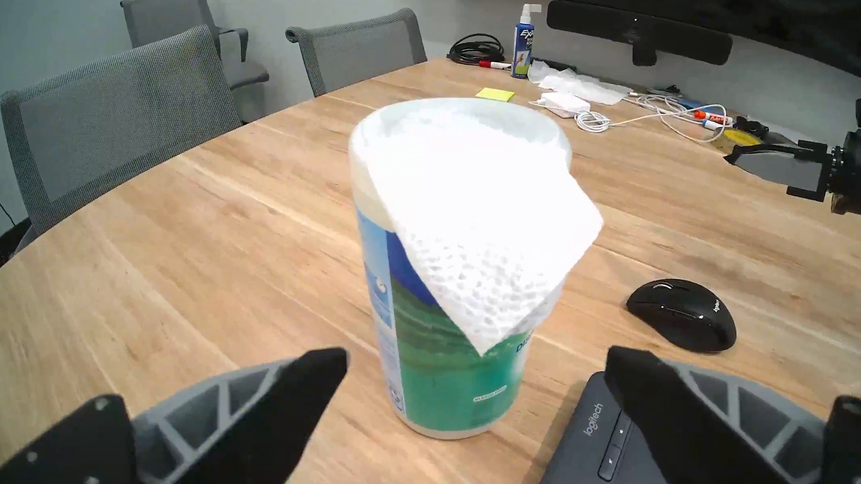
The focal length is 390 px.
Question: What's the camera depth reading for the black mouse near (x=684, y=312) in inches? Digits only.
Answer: 13.7

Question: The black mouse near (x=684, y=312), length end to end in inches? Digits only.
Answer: 3.8

